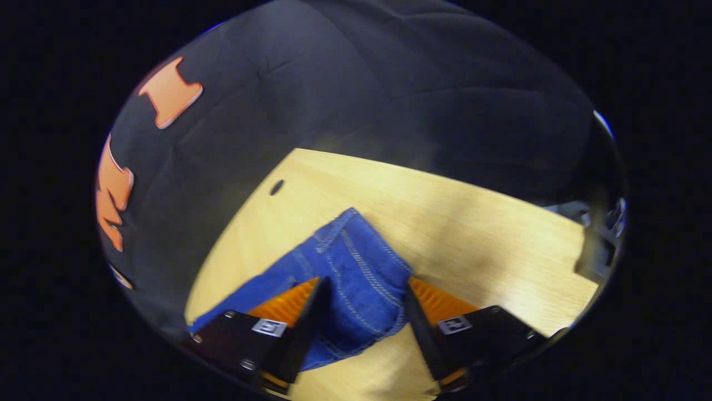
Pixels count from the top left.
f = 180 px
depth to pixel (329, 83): 13.5 in
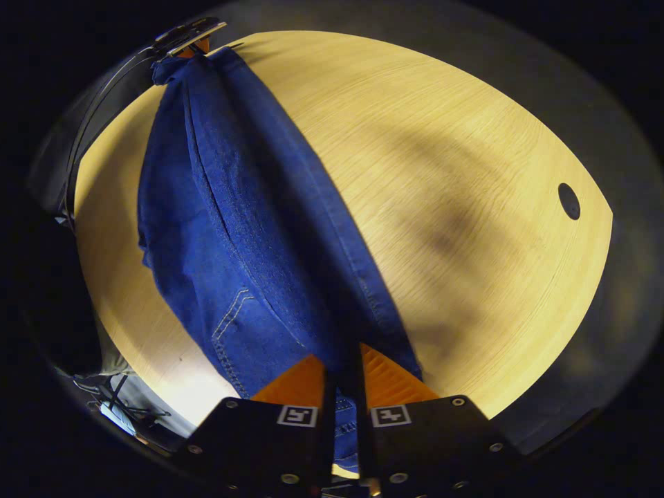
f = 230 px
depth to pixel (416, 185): 6.1 in
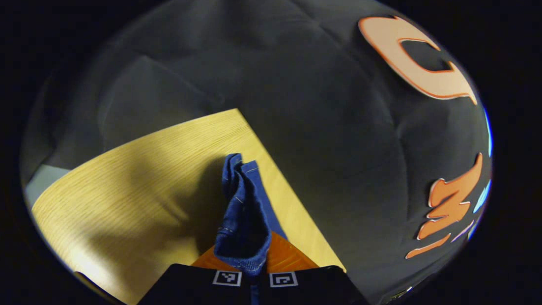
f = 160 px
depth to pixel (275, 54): 11.5 in
